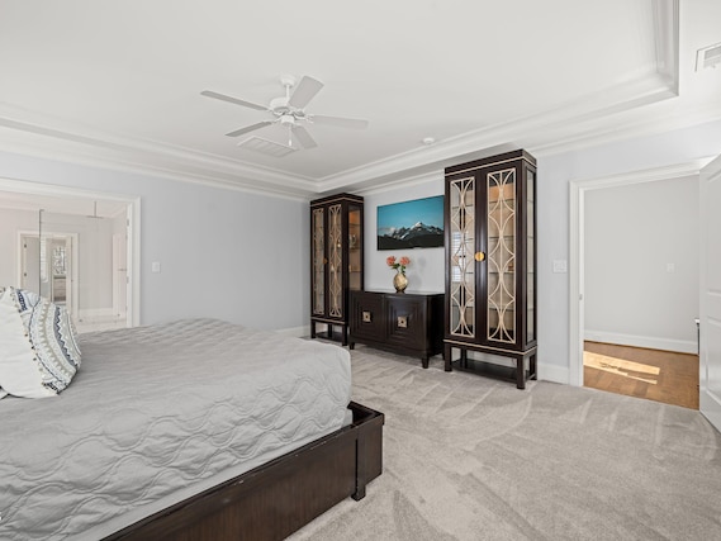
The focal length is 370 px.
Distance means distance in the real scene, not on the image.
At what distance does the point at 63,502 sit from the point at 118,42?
2380mm

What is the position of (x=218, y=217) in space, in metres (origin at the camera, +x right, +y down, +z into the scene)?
(-1.92, -0.72, 4.98)

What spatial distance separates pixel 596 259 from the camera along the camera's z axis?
17.8ft

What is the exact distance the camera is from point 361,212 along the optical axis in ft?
18.2

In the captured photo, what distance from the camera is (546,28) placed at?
204cm

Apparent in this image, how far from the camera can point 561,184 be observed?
3.57 m

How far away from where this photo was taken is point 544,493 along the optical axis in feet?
6.02

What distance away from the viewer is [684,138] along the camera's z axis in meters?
2.95

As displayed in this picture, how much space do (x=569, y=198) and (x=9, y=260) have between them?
26.9 ft

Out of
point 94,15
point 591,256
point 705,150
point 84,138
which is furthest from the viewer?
point 591,256

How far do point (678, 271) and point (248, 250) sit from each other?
5.81 meters

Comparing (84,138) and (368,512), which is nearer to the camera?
(368,512)

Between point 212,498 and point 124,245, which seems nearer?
point 212,498

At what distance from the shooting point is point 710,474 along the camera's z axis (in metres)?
1.98

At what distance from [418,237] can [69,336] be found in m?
3.87

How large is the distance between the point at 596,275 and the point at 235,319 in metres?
5.35

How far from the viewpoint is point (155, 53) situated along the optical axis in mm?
2292

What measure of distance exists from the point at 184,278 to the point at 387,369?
2796mm

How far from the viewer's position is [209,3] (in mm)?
1869

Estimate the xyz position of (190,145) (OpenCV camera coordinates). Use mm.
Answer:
(-1808, -1339, 3924)

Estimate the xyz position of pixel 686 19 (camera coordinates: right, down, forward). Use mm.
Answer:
(1644, -1266, 1822)

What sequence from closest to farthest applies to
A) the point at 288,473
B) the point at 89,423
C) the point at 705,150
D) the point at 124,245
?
the point at 89,423 → the point at 288,473 → the point at 705,150 → the point at 124,245

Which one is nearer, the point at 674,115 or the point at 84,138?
the point at 674,115
